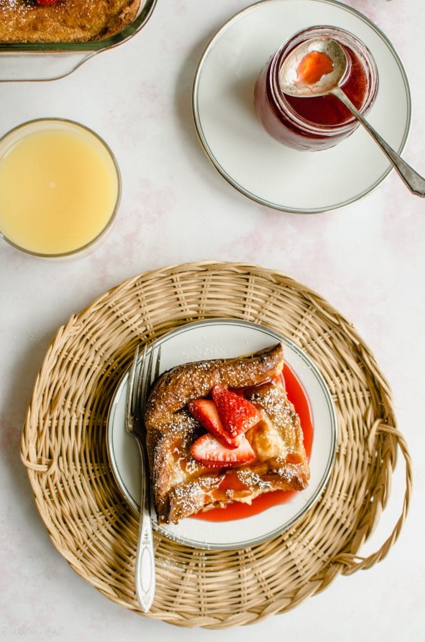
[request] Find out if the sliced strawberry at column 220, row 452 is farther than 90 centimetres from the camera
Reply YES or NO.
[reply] NO
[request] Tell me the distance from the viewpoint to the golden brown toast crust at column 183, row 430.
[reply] About 60.1 centimetres from the camera.
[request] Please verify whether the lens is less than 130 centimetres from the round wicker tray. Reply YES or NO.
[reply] YES
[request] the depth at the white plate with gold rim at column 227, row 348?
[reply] About 62.4 centimetres.
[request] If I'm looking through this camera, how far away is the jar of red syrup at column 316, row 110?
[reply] The camera is 60.0 centimetres from the jar of red syrup at column 316, row 110.
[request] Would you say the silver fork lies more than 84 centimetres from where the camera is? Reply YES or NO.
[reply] NO
